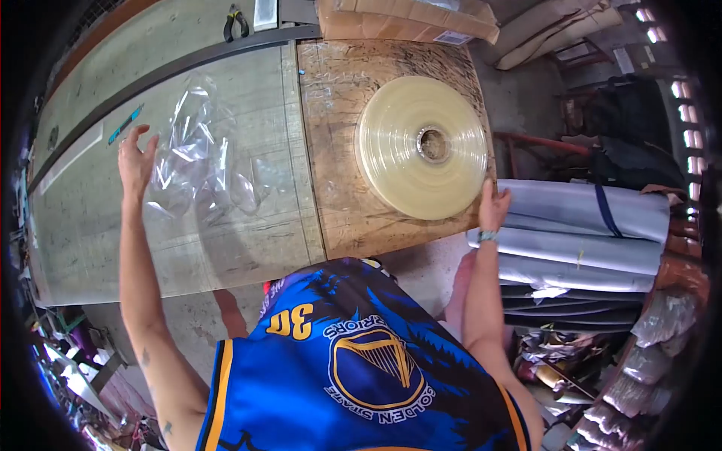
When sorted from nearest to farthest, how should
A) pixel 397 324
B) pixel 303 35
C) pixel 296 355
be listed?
pixel 296 355 < pixel 397 324 < pixel 303 35

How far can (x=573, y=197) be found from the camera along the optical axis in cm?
75.2

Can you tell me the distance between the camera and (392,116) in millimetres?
480

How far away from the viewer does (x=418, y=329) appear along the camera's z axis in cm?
28.7

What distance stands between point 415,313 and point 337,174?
34.7 centimetres

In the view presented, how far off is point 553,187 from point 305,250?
114.3cm

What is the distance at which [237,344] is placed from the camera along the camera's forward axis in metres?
0.22

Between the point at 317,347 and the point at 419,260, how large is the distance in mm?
1399

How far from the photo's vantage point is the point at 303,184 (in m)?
0.48

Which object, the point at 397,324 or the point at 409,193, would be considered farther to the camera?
the point at 409,193

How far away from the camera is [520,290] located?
137.5cm

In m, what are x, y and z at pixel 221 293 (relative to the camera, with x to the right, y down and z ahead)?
(-0.868, 0.432, 1.155)

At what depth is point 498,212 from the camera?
46.7 centimetres

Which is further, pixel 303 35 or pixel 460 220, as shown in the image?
pixel 460 220

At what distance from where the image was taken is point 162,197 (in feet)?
1.24

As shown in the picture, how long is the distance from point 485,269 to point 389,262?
1048mm

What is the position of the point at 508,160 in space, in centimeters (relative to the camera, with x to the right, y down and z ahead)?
(112.1, -48.7, 151.6)

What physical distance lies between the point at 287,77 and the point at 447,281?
1.64 metres

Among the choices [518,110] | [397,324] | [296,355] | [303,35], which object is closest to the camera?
[296,355]

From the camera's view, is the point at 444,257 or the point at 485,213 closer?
the point at 485,213

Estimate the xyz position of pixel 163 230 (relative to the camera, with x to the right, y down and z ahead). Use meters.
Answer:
(-0.481, 0.020, 0.393)

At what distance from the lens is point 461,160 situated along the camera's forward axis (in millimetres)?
547

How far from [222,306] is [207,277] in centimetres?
99.3
